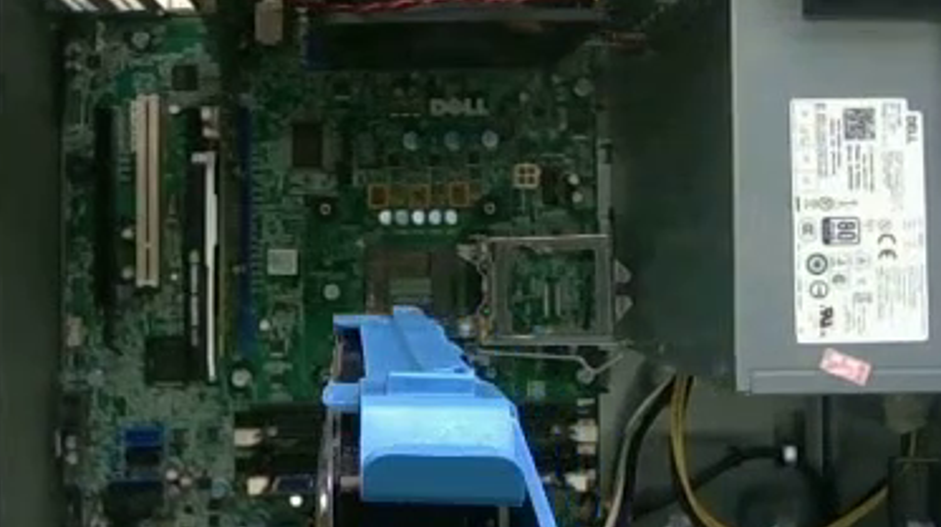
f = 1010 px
how long the white label at <853, 144> is?
Answer: I'd put the white label at <853, 144> at 7.7 cm.
width of the white label at <853, 144>?
Answer: Just about 4.2 cm.
Camera-to-white label at <853, 144> range?
Answer: Close to 31.7 cm.
